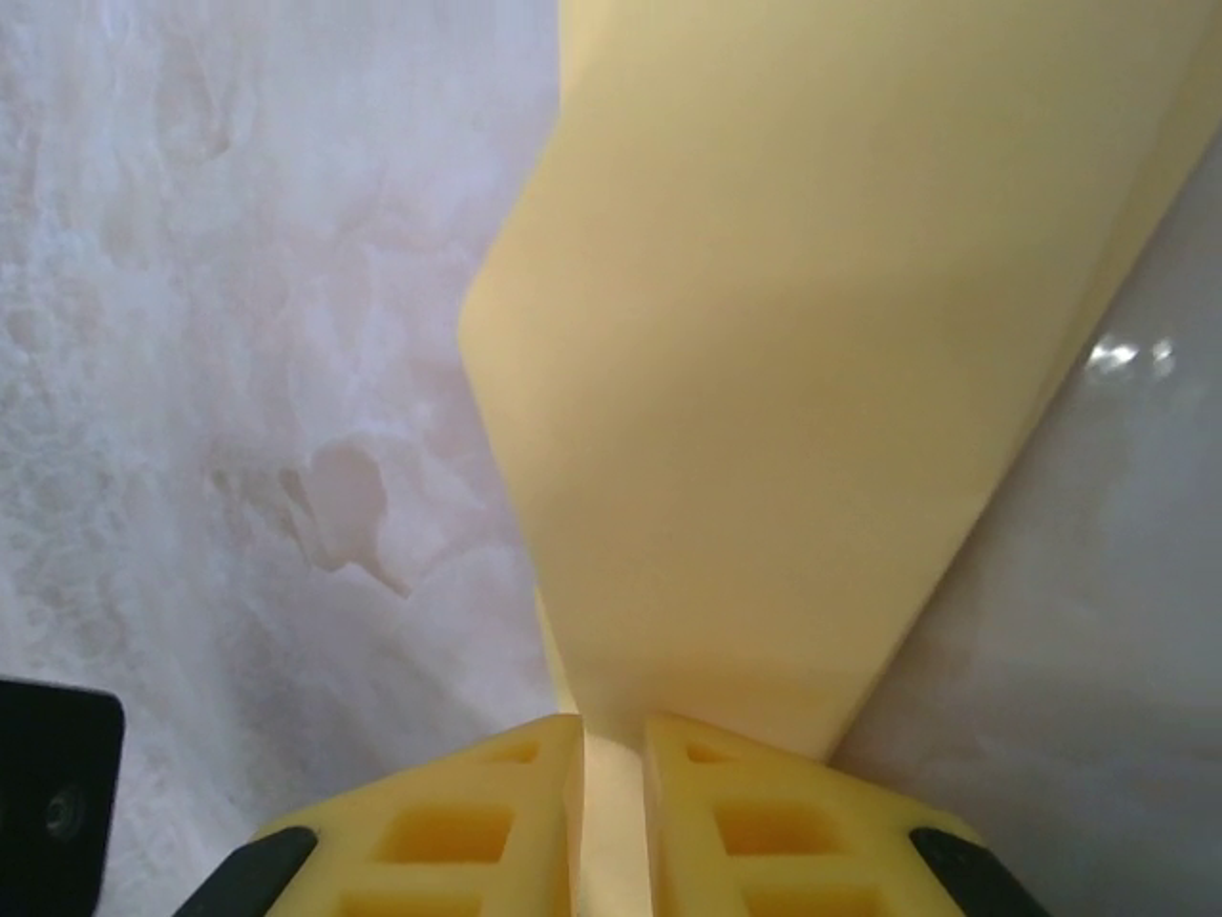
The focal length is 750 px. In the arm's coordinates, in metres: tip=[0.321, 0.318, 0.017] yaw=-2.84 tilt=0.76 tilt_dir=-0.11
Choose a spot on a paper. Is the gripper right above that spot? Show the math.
Paper: at (808, 258)
Where the gripper would land: (644, 732)
Error right in the picture: about 0.022 m
Error up in the picture: about 0.057 m
Picture right, in the arm's axes = (cos(yaw), sin(yaw)) = (cos(-2.84), sin(-2.84)) = (-0.955, -0.297)
Picture up, in the arm's axes = (-sin(yaw), cos(yaw)) = (0.297, -0.955)
Move = error right * picture right + error up * picture up = 0.022 * (-0.955, -0.297) + 0.057 * (0.297, -0.955) = (-0.004, -0.061) m
New position = tip + move = (0.321, 0.318) + (-0.004, -0.061) = (0.317, 0.257) m
Distance to move = sqrt((-0.004)^2 + (-0.061)^2) = 0.061 m
Lined up (within 0.02 m)? 0.061 >= 0.02, so no
